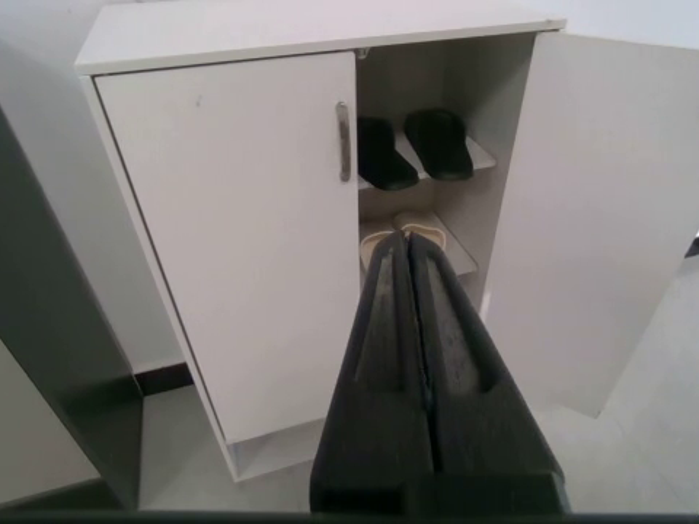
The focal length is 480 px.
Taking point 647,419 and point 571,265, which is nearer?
point 571,265

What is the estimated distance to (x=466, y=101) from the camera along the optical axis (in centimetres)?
75.8

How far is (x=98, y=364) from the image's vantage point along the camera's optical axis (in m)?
0.849

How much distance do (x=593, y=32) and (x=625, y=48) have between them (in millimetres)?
447

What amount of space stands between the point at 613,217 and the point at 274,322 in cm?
47.5

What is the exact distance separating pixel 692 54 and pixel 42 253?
849mm

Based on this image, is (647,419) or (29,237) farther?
(647,419)

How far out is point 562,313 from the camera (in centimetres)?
75.0

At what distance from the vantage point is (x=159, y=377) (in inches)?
41.92

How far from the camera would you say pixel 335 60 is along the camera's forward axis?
1.586ft

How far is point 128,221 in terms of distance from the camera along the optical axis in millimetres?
830

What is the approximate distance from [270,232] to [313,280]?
0.331 feet

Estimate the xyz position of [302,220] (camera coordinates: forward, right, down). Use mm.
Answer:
(586, -58, -50)

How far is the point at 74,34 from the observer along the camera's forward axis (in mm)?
656

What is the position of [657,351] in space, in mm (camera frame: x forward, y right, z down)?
(1116, 727, 212)

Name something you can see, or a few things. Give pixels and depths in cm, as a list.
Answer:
- cabinet (223,217): 55.6 cm

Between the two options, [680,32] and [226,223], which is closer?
[226,223]

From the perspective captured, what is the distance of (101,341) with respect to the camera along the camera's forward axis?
88.5 cm
